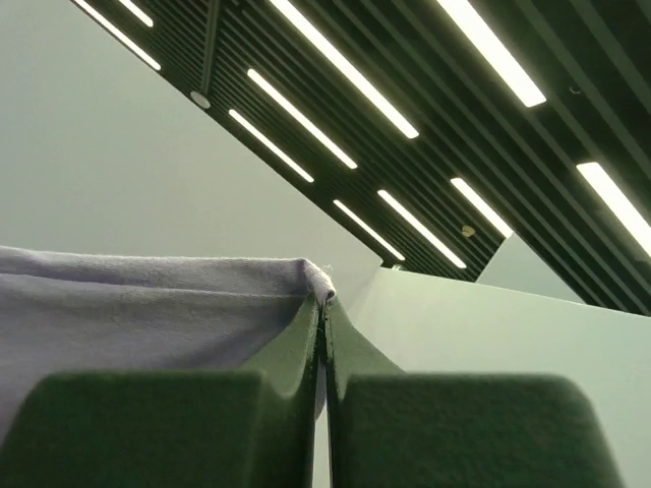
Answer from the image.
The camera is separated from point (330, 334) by 10 cm.
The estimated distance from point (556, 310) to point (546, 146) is 171 cm.
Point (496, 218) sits 232 cm from the camera.
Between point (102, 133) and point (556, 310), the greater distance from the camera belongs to point (102, 133).
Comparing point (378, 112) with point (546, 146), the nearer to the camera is point (546, 146).
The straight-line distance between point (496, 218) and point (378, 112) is 92 cm.
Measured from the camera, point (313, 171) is 275 cm away.
